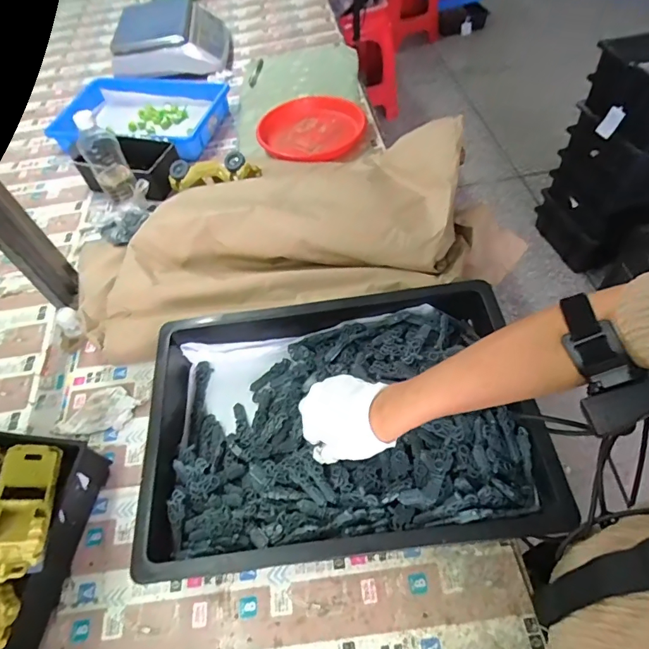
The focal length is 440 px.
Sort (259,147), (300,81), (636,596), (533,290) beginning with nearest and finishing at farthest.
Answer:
(636,596), (259,147), (300,81), (533,290)

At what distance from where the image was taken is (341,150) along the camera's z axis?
2.986 feet

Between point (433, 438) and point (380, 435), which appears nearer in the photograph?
point (380, 435)

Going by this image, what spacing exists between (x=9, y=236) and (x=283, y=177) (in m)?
0.424

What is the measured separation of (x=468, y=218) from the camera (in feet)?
2.255

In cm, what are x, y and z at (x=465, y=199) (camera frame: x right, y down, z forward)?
(54.1, -48.1, 170.4)

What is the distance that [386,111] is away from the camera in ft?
5.970

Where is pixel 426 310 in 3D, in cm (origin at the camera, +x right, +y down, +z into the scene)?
(13.8, -1.8, 60.1)

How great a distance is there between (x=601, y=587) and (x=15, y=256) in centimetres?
77.0

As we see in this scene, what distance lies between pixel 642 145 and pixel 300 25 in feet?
2.932

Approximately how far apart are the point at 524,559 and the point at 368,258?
0.428 metres

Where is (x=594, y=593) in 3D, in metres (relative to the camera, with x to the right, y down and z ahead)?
(0.217, 0.216, 0.355)

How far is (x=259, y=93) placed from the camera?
3.394 ft

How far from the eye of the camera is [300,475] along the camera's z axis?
0.496 meters

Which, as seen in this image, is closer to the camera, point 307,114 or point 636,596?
point 636,596

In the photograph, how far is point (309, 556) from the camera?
43.5 centimetres

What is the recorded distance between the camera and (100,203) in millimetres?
866

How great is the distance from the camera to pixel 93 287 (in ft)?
2.236

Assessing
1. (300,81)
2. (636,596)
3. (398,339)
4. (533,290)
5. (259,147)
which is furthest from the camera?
(533,290)

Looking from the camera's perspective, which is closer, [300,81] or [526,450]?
[526,450]

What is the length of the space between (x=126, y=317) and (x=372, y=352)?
1.176 ft

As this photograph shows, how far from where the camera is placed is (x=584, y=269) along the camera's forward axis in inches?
56.42

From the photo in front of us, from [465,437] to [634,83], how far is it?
3.323 feet
